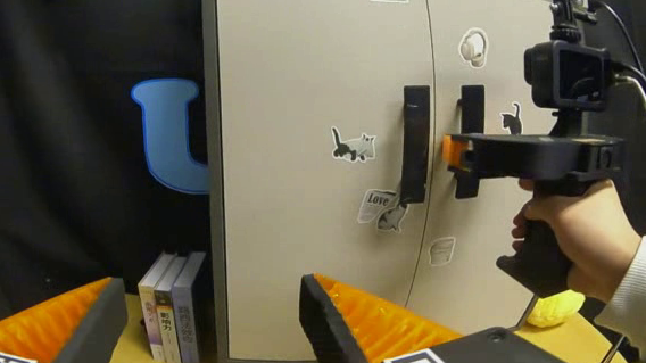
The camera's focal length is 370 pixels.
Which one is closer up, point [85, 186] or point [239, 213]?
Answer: Should be point [239, 213].
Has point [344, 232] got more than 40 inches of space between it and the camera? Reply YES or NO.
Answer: NO.
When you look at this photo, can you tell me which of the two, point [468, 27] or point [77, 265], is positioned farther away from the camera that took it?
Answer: Point [77, 265] is deeper.
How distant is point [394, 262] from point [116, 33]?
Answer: The distance is about 31.9 inches.
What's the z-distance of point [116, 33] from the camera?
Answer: I'd estimate 27.4 inches.
